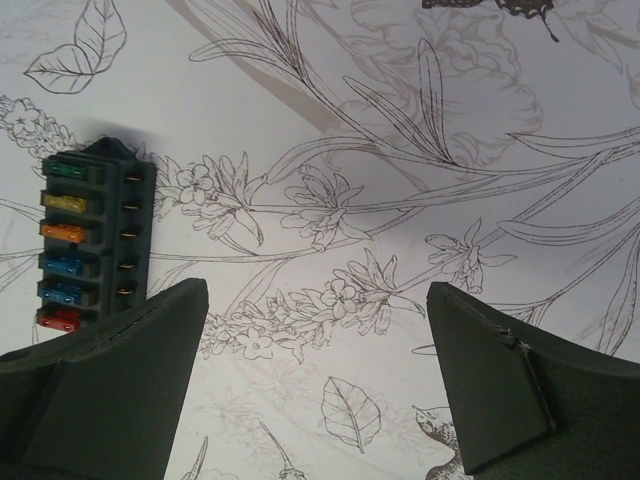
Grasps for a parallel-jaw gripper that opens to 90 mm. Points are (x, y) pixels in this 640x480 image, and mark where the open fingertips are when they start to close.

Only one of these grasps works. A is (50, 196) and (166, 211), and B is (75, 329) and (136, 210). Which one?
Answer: A

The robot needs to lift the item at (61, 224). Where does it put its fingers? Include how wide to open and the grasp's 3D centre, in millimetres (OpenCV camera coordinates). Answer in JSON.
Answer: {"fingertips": [[33, 250], [175, 227]], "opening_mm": 89, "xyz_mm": [-123, -2, 218]}

